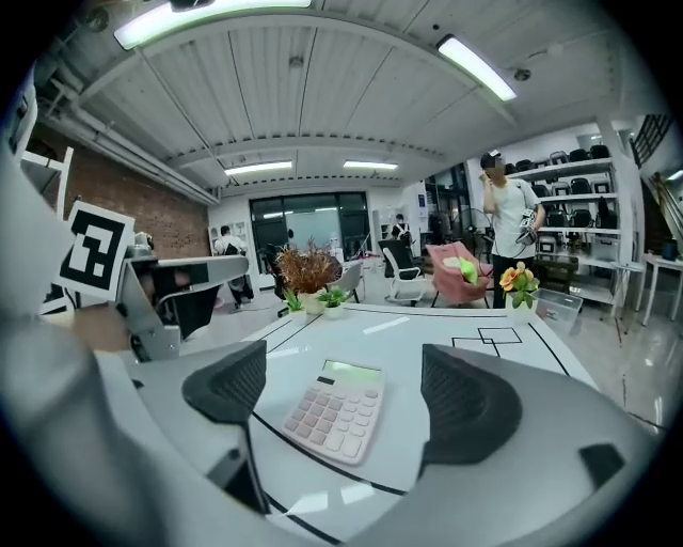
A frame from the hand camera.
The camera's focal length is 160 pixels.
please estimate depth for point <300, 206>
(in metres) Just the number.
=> 4.07
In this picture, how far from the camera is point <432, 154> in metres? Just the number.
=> 2.83
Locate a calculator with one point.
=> <336, 408>
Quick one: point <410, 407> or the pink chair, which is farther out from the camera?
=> pink chair
